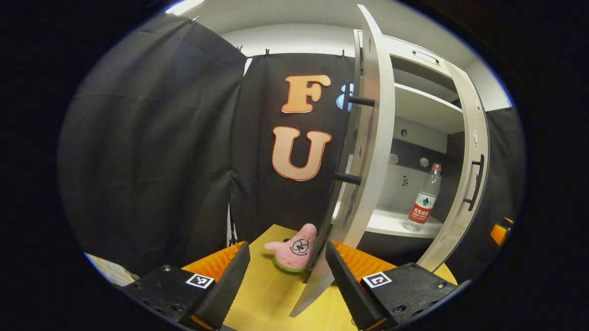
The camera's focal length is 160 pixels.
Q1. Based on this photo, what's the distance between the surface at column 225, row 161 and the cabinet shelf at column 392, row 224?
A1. Straight line: 94.2 centimeters.

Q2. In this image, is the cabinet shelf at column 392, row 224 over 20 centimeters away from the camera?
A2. Yes

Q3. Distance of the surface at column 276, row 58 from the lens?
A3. The depth is 90.6 centimeters.

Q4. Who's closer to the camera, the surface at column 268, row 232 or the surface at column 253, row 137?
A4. The nearer one is the surface at column 268, row 232.

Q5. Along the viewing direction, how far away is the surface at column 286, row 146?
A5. 85.2 centimeters.

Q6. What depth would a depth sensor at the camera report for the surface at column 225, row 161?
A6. The camera is 91.8 centimeters from the surface at column 225, row 161.

